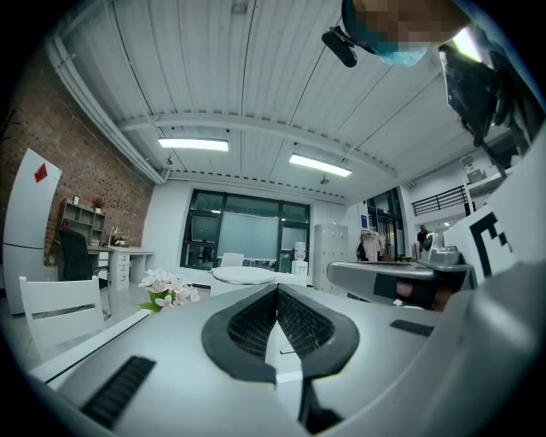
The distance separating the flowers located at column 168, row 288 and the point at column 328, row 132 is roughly 2.43 meters.
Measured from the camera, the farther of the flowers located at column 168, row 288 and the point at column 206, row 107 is the point at column 206, row 107.
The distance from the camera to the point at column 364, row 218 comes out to 4.18 meters.
